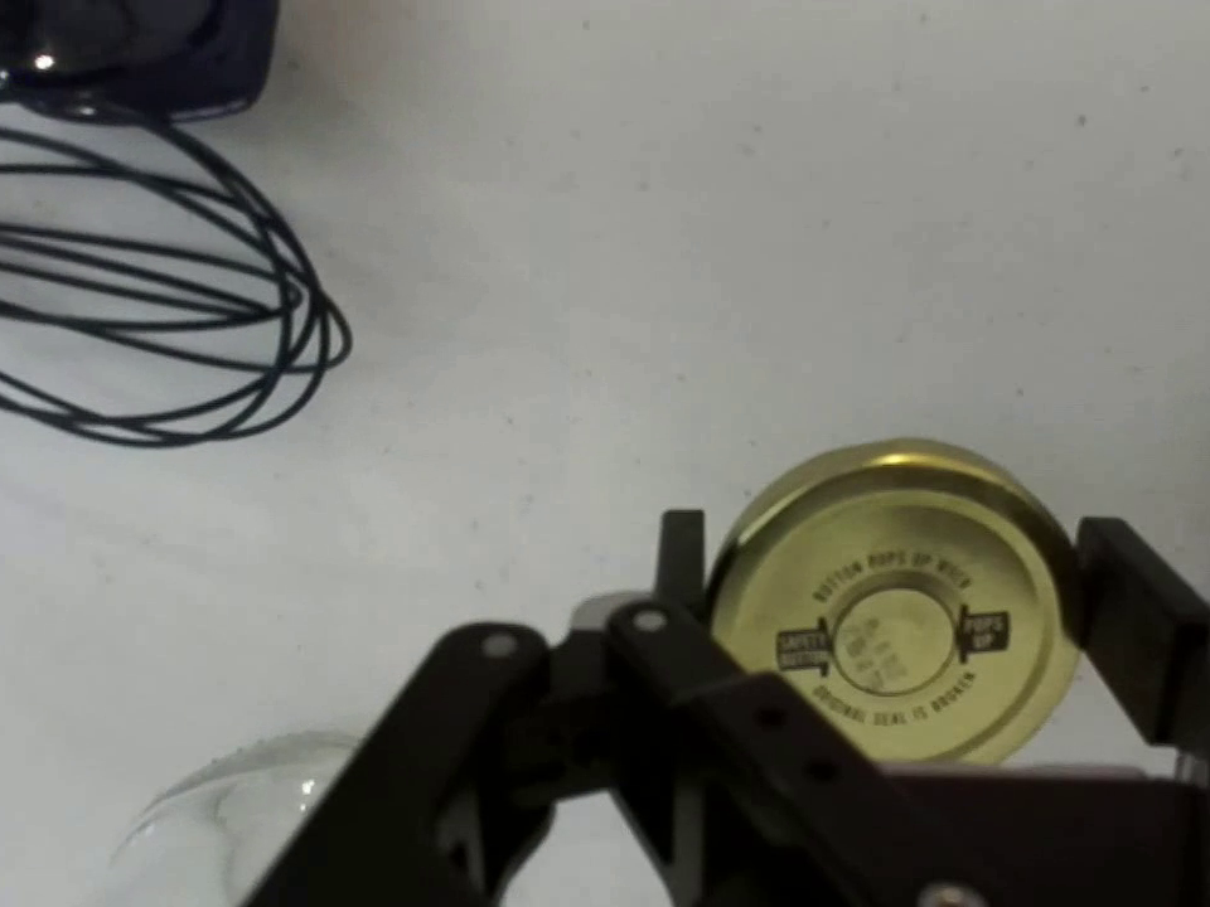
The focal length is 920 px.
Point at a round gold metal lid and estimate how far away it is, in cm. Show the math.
Position in the image: (890, 583)
Opposite edges: (766, 491), (1059, 700)
Apparent span = √((1059 - 766)² + (700 - 491)²) = 360 px
Actual span ≈ 6.6 cm
Depth = focal length × actual span / apparent span = 920 × 6.6 / 360 = 16.9 cm
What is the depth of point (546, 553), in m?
0.210
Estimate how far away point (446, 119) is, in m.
0.190
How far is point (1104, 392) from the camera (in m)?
0.188
